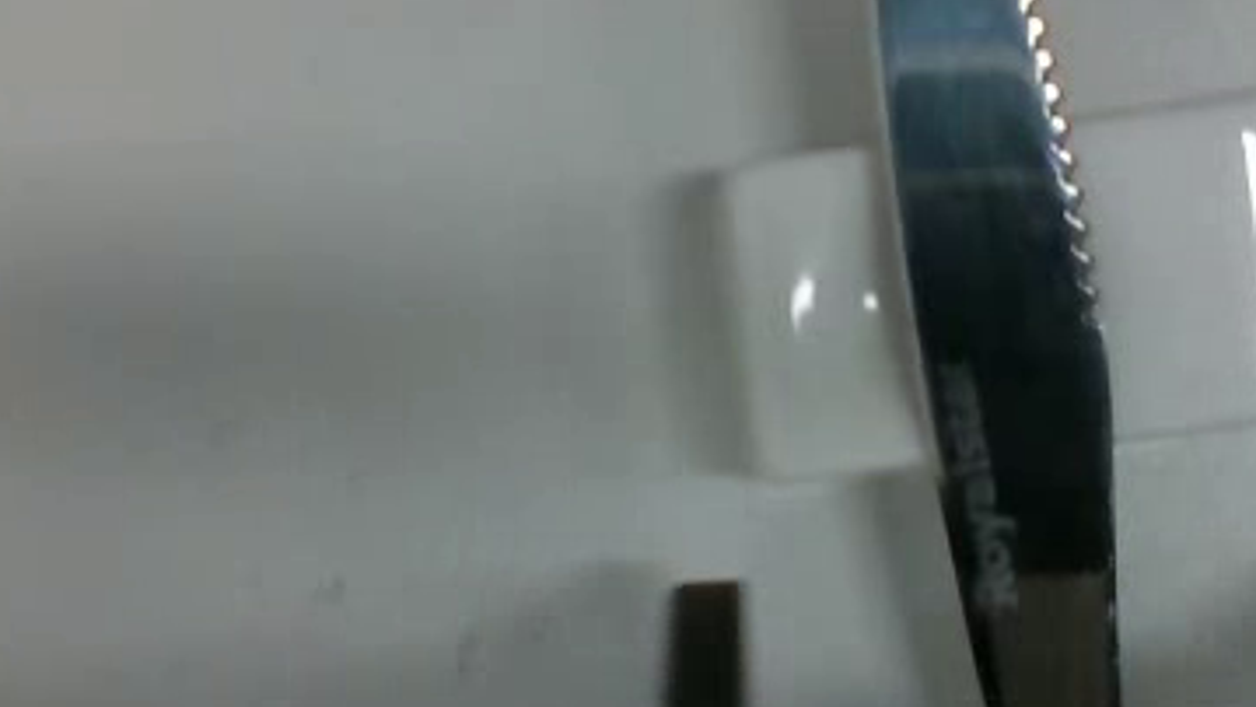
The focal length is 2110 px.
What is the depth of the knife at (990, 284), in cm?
19.7
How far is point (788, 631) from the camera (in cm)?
21.7
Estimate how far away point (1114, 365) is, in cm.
20.0
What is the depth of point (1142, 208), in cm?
19.9
